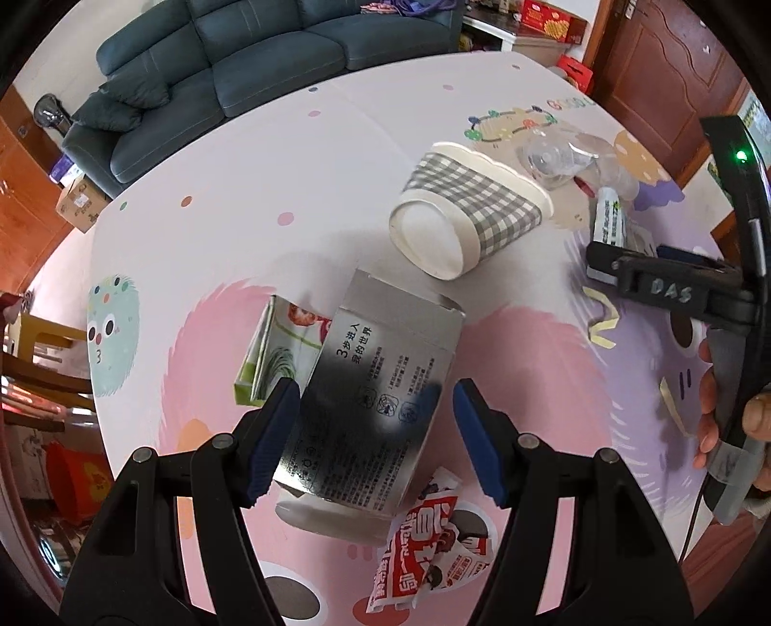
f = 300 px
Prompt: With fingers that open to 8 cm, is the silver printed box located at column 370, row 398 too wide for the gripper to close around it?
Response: no

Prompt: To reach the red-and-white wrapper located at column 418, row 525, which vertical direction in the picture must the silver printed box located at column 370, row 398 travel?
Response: down

